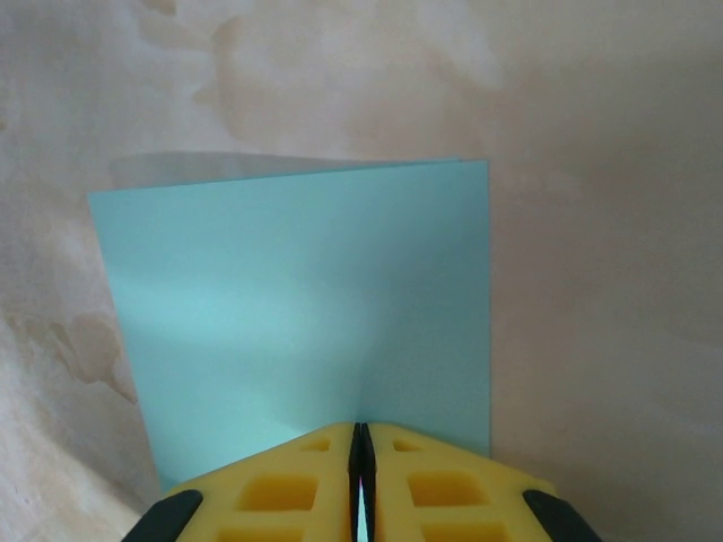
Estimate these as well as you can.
In the comparison between the surface at 170,47 and the surface at 263,499, the closer to the camera is the surface at 263,499.
The segment joining the surface at 423,294 and the sheet seen at 304,294 has a length of 2.6 cm.
From where the picture was taken, the sheet seen at 304,294 is about 9.1 cm away.
The range from the camera to the surface at 539,242 is 6.7 cm.
A string stretched from the surface at 170,47 to the surface at 186,81 would measure 0.8 cm.
The surface at 228,26 appears at a camera distance of 8.6 cm.
